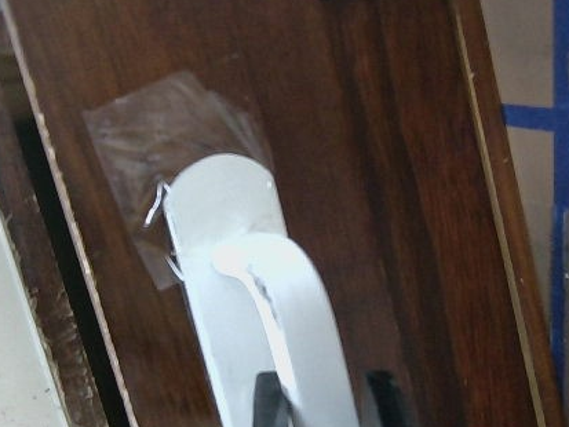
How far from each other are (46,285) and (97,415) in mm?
48

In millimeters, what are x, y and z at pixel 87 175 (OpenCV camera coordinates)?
(-47, -9, 154)

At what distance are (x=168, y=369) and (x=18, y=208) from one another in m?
0.088

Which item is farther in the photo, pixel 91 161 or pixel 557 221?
pixel 557 221

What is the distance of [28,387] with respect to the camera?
8.61 inches

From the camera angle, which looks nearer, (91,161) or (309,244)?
(91,161)

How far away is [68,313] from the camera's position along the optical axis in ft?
0.716

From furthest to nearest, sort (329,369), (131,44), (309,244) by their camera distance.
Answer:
(309,244) → (131,44) → (329,369)

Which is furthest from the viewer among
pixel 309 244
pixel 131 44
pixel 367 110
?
pixel 367 110

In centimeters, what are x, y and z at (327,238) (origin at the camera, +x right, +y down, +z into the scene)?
(1.3, 0.8, 19.4)

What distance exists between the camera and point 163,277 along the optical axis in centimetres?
16.1

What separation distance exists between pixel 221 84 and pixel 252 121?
0.013 m

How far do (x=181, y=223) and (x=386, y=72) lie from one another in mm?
140

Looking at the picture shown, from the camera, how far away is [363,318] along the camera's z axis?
0.671 feet

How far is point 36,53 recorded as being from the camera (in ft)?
0.482

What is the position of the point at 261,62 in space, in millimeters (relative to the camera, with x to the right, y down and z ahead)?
(-6, -40, 172)

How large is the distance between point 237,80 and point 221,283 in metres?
0.053

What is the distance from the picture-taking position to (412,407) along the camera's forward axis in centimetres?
26.9

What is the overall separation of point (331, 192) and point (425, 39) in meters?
0.113

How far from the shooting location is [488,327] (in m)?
0.282

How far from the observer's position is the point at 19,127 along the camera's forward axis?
213 mm

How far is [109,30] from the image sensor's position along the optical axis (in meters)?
0.156

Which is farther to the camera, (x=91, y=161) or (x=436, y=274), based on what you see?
(x=436, y=274)
